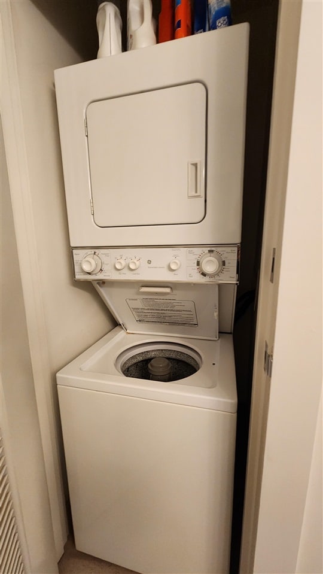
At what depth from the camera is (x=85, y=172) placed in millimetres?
1202

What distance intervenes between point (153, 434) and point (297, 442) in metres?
0.58

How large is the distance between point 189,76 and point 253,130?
0.84 meters

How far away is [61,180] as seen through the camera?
136 cm

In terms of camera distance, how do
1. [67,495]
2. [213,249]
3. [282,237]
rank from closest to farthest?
[282,237] → [213,249] → [67,495]

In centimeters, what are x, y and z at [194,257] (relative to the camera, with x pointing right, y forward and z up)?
(14, 114, 13)

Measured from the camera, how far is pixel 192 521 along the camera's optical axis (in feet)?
3.67

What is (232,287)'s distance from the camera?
1274 millimetres

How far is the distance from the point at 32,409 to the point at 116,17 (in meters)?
1.77

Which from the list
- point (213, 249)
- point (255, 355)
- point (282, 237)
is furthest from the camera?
point (213, 249)

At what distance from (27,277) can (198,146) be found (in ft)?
2.98

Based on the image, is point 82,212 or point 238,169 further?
point 82,212

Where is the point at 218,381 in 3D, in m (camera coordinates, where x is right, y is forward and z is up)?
(0.24, 1.08, -0.40)

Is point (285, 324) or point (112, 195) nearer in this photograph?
point (285, 324)

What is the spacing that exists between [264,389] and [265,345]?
141 mm

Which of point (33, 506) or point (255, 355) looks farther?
point (33, 506)

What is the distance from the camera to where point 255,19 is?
5.23 ft

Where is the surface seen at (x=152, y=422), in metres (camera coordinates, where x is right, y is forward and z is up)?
(-0.04, 1.06, -0.56)

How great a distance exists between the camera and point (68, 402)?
1191 mm

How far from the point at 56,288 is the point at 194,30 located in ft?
4.35

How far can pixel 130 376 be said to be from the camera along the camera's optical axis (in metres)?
1.47

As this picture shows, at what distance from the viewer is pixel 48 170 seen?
1248 mm

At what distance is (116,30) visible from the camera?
1.14 metres
